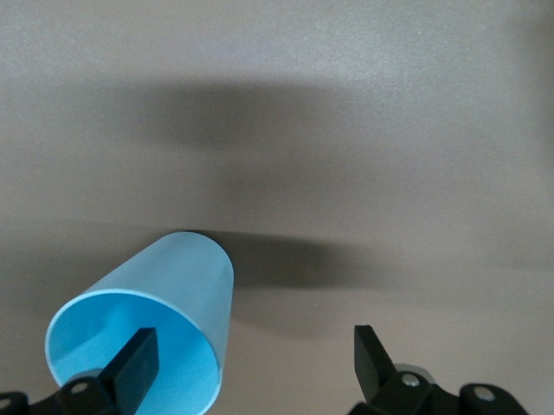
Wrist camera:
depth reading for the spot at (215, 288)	0.172 m
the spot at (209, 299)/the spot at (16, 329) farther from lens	The spot at (16, 329)
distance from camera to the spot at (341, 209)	0.199 m
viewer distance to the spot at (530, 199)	0.190 m
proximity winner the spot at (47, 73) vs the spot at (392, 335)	The spot at (47, 73)
